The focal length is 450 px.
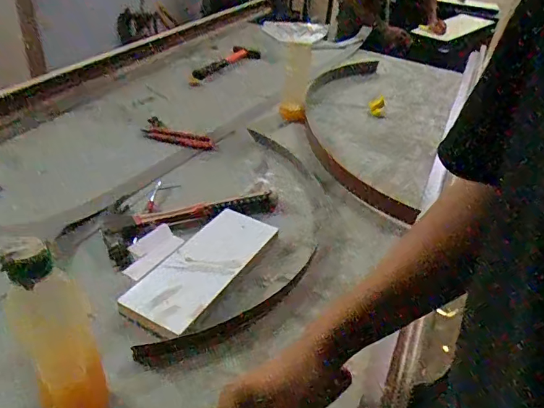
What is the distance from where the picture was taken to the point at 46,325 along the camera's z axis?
19.71 inches

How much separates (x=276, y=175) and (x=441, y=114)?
1.881 feet

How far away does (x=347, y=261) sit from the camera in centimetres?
64.8

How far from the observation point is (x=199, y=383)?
456 millimetres

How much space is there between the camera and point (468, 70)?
1481 millimetres

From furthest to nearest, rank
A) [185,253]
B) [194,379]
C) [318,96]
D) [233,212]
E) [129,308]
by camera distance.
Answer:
[318,96], [233,212], [185,253], [129,308], [194,379]

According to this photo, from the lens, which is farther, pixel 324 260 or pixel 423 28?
pixel 423 28

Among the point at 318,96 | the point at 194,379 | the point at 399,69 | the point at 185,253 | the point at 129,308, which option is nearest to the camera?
the point at 194,379

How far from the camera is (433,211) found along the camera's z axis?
42.2 centimetres

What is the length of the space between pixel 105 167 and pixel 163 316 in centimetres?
59.1

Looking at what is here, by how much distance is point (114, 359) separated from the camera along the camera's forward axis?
476 mm

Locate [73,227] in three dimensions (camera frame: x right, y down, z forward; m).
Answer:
(-0.274, 0.033, 0.627)

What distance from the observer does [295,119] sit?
100.8 cm

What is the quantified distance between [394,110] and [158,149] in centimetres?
58.7

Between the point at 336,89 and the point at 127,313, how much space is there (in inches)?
33.69

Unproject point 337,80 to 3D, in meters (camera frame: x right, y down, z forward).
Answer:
(0.177, -0.335, 1.229)

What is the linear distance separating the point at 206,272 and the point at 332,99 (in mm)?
681

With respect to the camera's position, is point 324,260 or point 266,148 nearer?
point 324,260

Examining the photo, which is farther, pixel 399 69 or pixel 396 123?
pixel 399 69

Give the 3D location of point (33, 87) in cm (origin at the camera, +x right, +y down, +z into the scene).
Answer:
(-45.2, -22.1, 85.7)

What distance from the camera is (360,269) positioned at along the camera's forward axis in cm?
63.6

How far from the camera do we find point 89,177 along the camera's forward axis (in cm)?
99.0

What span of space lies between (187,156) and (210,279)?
0.34m
